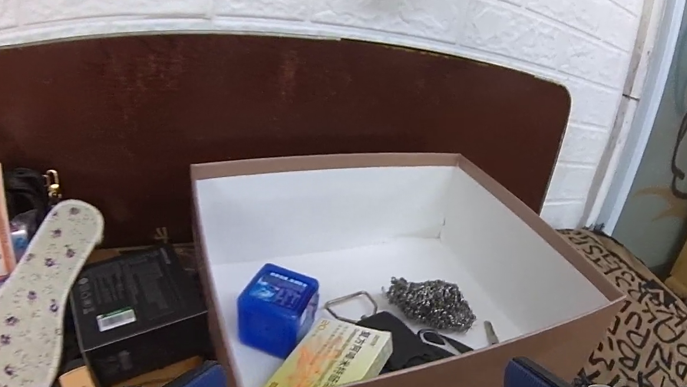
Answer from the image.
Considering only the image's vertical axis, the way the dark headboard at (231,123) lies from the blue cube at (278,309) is up.
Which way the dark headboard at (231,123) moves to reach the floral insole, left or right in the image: left.
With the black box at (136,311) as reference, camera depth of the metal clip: farther.
